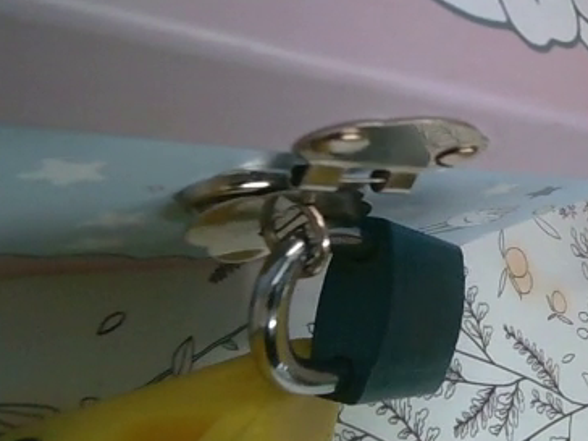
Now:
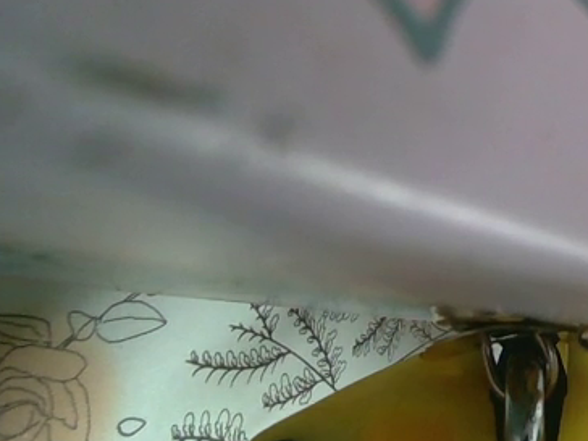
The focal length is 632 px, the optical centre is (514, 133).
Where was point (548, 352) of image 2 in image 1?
on the gripper
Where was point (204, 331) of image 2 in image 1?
hidden
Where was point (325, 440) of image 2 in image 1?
on the gripper
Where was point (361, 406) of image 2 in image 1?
on the gripper
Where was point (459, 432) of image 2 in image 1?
on the gripper
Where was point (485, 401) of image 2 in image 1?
on the gripper
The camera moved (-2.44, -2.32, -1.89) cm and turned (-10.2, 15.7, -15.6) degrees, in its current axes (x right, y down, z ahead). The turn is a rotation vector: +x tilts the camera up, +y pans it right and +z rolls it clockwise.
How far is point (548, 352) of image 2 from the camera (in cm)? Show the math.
Match in image 1: it moves with the camera, so can't triangulate
Depth by eye ≈ 7.1 cm
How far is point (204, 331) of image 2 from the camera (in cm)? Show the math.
Match in image 1: hidden, so can't triangulate
Depth by eye ≈ 11.2 cm
